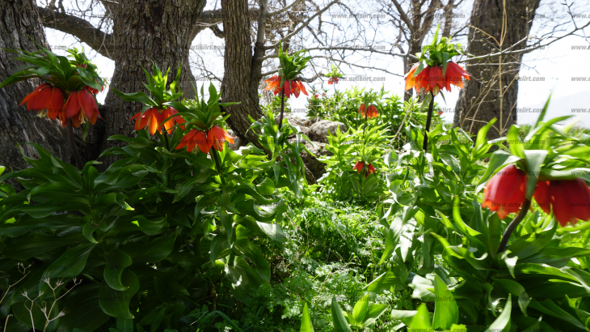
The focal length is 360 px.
How much farther from the viewer is the tree branch at <77, 30> than the point at <569, 166>, in m? Just the number.

1.69

Range to the point at <484, 25>, in m? Just the number.

2.10

What distance is the point at <1, 140> from the camera at, in m? Just the number.

0.88

Looking at this photo, what's the depth of the point at <495, 6>, in m? Just the number.

2.05

How far off is the tree branch at <77, 30> from the point at <1, 140>, in m? Just the number.

1.73

How far does the point at <495, 6> sit from the point at <484, 25>, in m? Just the number.

0.11

